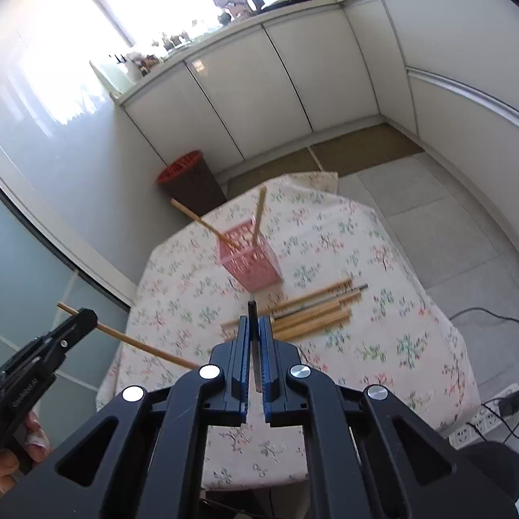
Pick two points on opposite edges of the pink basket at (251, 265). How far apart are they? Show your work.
Real size ≈ 12.1 cm
Opposite edges: (231, 228), (264, 287)
Apparent size = √((264 - 231)² + (287 - 228)²) = 68 px
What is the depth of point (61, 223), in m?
0.47
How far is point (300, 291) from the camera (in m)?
0.41
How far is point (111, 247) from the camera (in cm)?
75.5
